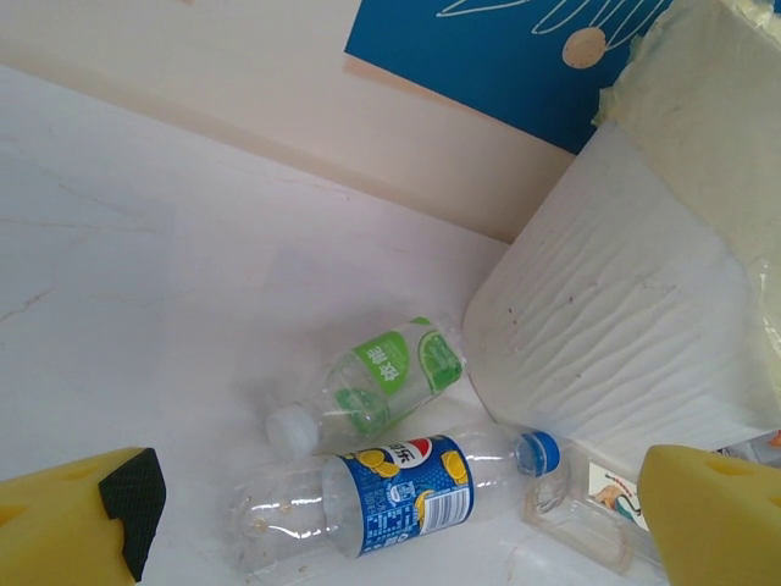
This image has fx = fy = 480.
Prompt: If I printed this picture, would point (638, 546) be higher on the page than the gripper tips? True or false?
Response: False.

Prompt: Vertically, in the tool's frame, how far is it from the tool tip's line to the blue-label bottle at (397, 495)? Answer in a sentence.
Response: In the gripper's frame, the blue-label bottle at (397, 495) sits relative to its pointing line, up or down, at 14.6 centimeters down.

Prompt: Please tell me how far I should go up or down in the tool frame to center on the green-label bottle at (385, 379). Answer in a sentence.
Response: The up/down move of the end effector in its own frame that lines it up with the green-label bottle at (385, 379) is 11.5 centimeters down.

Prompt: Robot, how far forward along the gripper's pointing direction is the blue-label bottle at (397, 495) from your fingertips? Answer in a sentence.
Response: The gripper's remaining advance to be level with the blue-label bottle at (397, 495) is 12.3 centimeters.

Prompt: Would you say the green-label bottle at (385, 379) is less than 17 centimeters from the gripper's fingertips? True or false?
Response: False.

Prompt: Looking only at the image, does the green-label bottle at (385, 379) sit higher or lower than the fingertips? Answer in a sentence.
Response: In the image, the green-label bottle at (385, 379) appears higher than the fingertips.

